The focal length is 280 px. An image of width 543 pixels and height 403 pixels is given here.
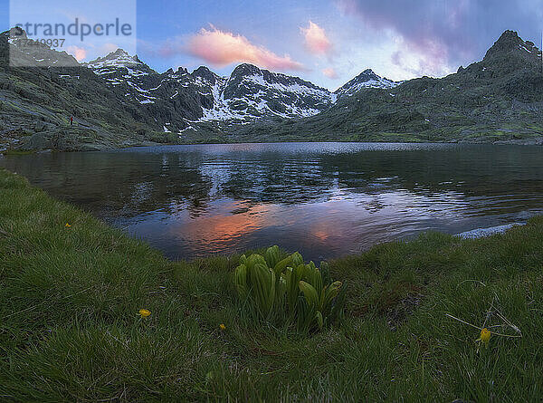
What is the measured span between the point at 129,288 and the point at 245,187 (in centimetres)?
2241

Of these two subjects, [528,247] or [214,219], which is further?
[214,219]

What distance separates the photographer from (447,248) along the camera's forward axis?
8219 millimetres

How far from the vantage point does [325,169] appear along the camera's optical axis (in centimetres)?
4159

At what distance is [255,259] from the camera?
16.6 feet

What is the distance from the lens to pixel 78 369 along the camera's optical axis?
7.54 feet

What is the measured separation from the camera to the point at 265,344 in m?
3.85

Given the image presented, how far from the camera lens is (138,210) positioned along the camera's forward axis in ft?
56.7

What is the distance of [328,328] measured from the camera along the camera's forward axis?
4.71m

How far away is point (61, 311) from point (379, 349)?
3768 millimetres

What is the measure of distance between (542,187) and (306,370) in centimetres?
3034

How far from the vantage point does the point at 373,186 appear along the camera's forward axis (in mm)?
26328

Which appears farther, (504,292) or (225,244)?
(225,244)

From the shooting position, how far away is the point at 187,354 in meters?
2.64

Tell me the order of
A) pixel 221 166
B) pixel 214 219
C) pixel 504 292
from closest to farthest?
1. pixel 504 292
2. pixel 214 219
3. pixel 221 166

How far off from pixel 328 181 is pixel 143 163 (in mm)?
38432

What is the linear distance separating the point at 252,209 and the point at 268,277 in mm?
13164

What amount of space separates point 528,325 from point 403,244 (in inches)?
248

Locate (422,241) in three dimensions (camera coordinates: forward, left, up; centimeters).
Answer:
(923, -491, -130)

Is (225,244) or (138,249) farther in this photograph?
(225,244)

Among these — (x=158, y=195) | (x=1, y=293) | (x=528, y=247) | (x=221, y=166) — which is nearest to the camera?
(x=1, y=293)

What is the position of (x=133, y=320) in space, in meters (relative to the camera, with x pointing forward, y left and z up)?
(3.67, 1.79, -1.54)

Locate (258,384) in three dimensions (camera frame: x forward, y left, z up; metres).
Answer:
(2.35, 0.11, -1.52)
